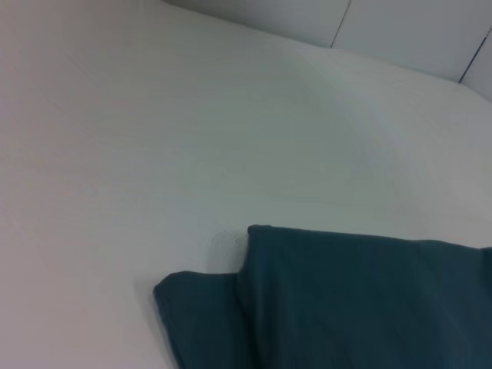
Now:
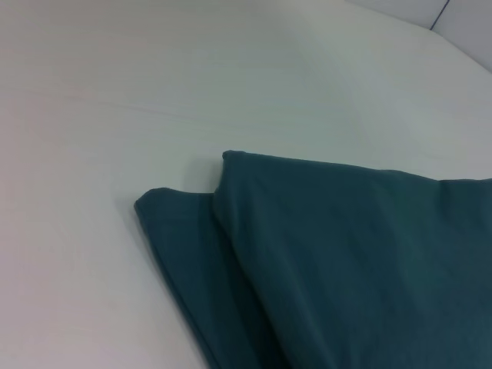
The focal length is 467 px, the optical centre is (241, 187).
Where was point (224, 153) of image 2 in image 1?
[249, 227]
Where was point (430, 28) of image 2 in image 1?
[459, 81]
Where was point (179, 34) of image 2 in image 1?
[205, 101]
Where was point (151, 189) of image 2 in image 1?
[171, 273]
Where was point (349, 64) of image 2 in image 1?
[377, 123]
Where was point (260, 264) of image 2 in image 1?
[289, 359]
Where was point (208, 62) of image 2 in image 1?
[233, 128]
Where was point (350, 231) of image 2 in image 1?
[387, 314]
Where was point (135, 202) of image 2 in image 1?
[154, 288]
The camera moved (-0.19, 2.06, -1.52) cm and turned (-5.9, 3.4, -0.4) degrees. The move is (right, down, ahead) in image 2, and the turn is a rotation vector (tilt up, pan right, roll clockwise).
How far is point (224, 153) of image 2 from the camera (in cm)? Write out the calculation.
In image 1: (249, 227)
Lens distortion: small
Without the rotation = (249, 227) rotated by (5.9, -3.4, 0.4) degrees = (221, 179)
Shift in y = 179 - 153 = 26 px
Pixels from centre = 179 - 187 = -8 px
Depth = (focal length * move down - pixels from centre * move ahead) / shift = (467 * 2.06 - (-8) * (-1.52)) / 26 = (962.02 - 12.16) / 26 = 949.86 / 26 = 36.5 cm
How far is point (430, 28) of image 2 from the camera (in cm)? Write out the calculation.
In image 1: (459, 81)
Lens distortion: small
Without the rotation = (459, 81) rotated by (5.9, -3.4, 0.4) degrees = (433, 34)
Shift in y = 34 - 28 = 6 px, too small to triangulate
Estimated depth ~ 115.2 cm
